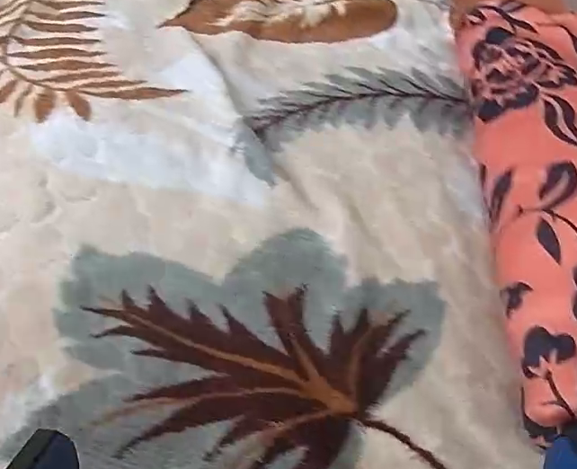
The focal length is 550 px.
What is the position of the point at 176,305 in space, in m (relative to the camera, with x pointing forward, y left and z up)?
(0.195, 0.040, -0.025)

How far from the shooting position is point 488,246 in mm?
245

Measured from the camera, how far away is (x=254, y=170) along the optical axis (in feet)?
0.811

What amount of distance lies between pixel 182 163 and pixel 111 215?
0.145ft

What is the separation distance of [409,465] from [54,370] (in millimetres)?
121

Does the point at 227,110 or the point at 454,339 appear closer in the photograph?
the point at 454,339

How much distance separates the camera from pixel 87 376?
169mm

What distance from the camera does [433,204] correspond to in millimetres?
257

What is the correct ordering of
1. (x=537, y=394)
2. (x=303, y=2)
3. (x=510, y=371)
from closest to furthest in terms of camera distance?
(x=537, y=394), (x=510, y=371), (x=303, y=2)

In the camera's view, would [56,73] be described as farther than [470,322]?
Yes

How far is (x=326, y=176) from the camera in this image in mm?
255

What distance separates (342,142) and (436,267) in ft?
0.274

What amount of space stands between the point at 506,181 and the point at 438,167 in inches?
2.17

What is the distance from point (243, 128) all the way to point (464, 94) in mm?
155

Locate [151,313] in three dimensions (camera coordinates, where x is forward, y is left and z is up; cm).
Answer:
(19.1, 4.9, -2.8)

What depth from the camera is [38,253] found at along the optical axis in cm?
19.8

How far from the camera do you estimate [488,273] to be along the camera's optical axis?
23.3cm

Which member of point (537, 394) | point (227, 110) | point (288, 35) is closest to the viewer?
point (537, 394)

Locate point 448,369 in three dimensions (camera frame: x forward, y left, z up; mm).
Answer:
(195, -59, -50)

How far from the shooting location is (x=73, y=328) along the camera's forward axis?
0.591 ft

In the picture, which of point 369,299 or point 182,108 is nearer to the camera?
point 369,299

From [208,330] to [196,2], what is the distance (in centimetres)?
25.7

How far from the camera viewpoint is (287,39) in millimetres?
337
